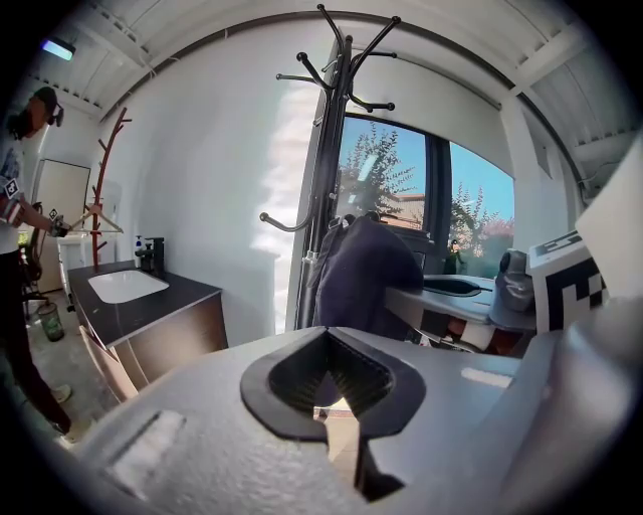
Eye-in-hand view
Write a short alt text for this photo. A fisheye view from a gripper shows a bright room with furniture, a large window and a person at the left edge.
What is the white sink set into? The white sink is set into a dark countertop.
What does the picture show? It shows a white-walled room seen through a wide lens, with a black coat rack holding a dark garment by a window, a sink on the left and a person standing at the left edge.
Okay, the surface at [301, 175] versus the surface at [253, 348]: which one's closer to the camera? surface at [253, 348]
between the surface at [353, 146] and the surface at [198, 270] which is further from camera surface at [353, 146]
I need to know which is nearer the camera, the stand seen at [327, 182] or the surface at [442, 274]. stand seen at [327, 182]
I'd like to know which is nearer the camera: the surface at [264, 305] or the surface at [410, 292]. surface at [410, 292]
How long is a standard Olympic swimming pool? 50 metres
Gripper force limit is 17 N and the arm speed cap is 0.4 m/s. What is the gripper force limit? The gripper force limit is 17 N.
